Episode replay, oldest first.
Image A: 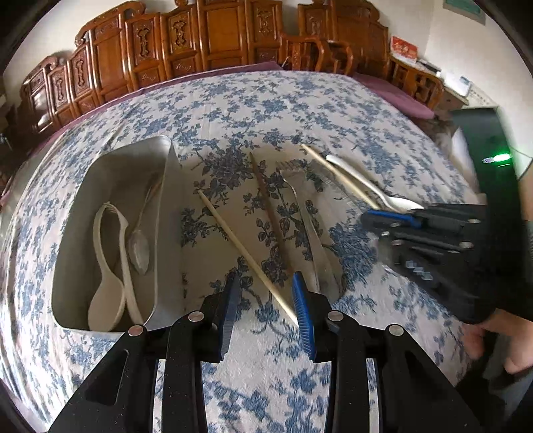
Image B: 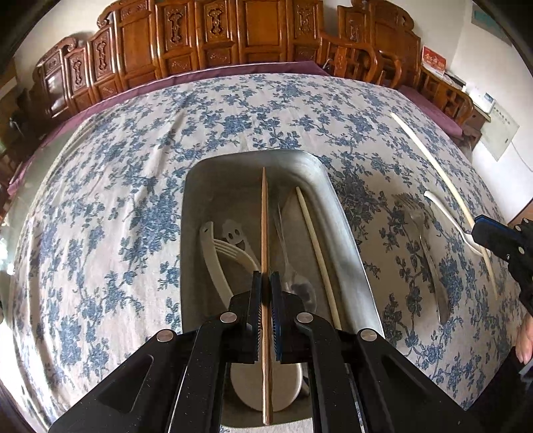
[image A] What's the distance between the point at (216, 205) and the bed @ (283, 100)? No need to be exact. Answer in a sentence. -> The real-world distance between the point at (216, 205) and the bed @ (283, 100) is approximately 297 mm.
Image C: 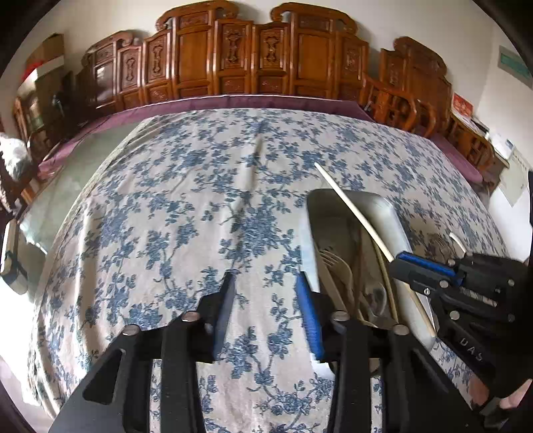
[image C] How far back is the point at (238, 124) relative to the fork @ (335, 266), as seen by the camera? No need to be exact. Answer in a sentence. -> The camera's distance to the point at (238, 124) is greater than its distance to the fork @ (335, 266) by 250 mm.
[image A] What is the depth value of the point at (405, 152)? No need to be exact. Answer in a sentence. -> The camera depth at the point at (405, 152) is 290 mm.
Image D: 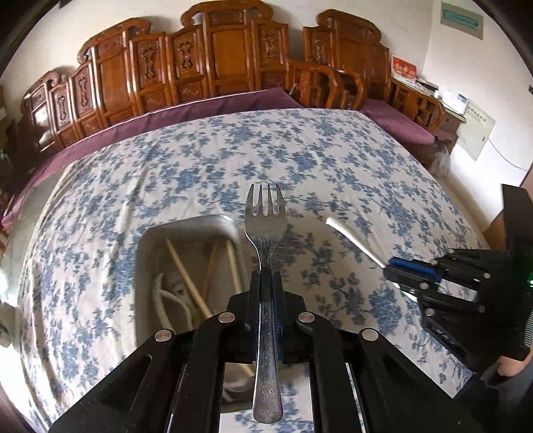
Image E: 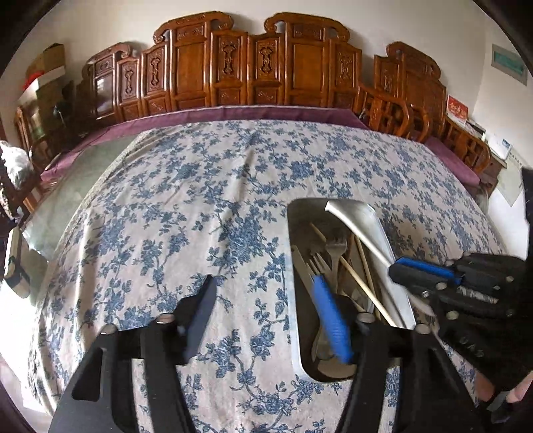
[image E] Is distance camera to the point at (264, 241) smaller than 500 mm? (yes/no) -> yes
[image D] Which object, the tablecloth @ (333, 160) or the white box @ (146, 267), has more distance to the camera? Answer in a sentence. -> Looking at the tablecloth @ (333, 160) and the white box @ (146, 267), the one further back is the tablecloth.
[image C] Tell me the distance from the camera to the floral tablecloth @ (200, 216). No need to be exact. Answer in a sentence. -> The camera is separated from the floral tablecloth @ (200, 216) by 276 mm.
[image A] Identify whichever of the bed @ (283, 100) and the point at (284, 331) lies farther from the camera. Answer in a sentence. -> In terms of distance to the camera, between the bed @ (283, 100) and the point at (284, 331) the larger belongs to the bed @ (283, 100).
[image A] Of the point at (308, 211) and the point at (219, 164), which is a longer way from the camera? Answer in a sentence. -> Of the point at (308, 211) and the point at (219, 164), the camera is farther from the point at (219, 164).
